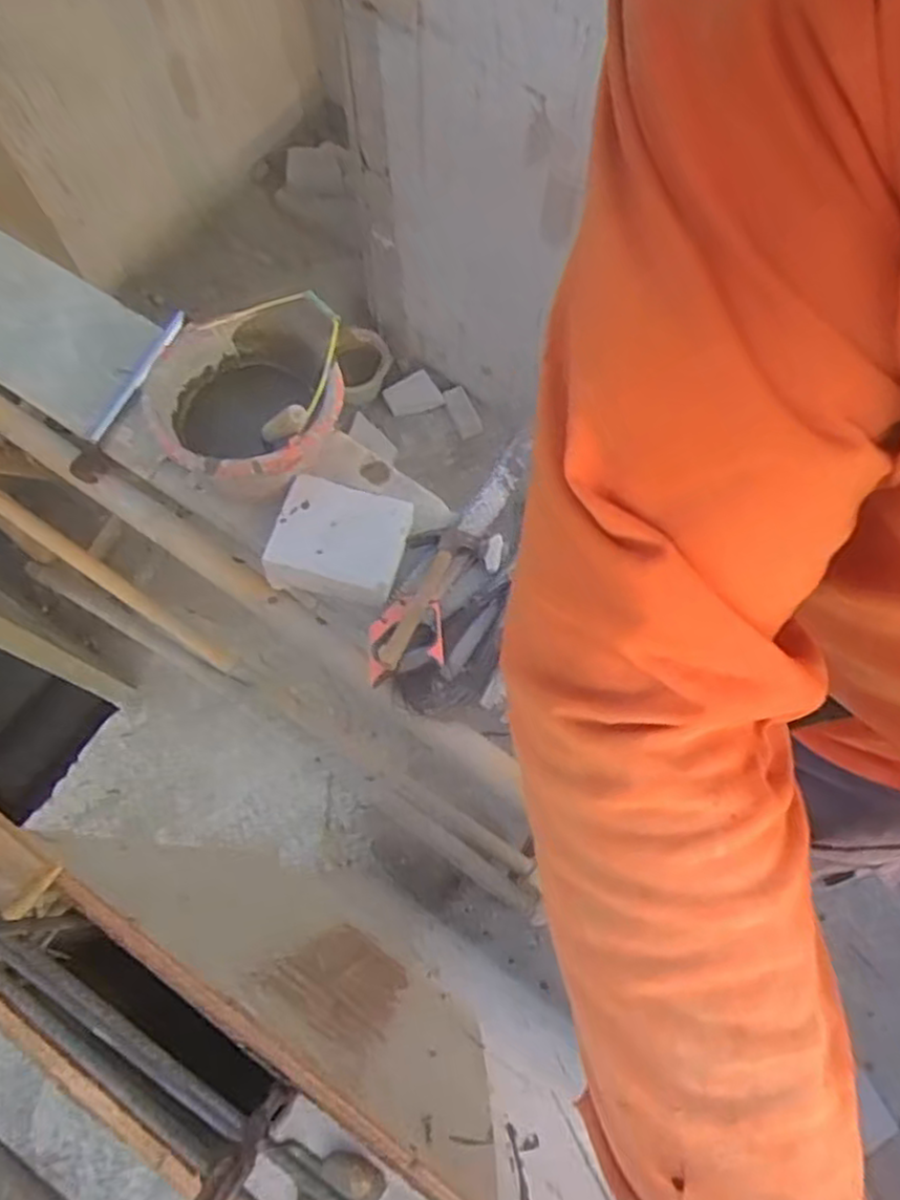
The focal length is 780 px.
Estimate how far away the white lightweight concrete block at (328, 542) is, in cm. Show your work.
Edges: (274, 525), (401, 561)
Physical size ≈ 21.2 cm
Size in the image = √((401 - 274)² + (561 - 525)²) = 132 px
Distance from the camera = focal length × physical size / size in the image = 780 × 21.2 / 132 = 125.3 cm
